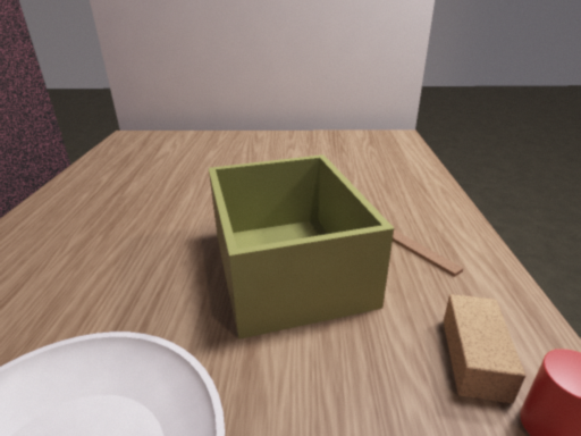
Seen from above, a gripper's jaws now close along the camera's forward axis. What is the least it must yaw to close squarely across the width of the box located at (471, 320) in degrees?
79

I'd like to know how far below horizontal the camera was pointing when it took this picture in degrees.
30

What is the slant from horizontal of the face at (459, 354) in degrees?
88

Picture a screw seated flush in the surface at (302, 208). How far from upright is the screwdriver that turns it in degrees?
90

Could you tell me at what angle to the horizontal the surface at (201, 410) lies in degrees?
38

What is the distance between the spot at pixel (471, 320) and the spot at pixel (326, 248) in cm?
12.6

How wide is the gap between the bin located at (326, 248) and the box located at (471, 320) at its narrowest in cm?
5.2

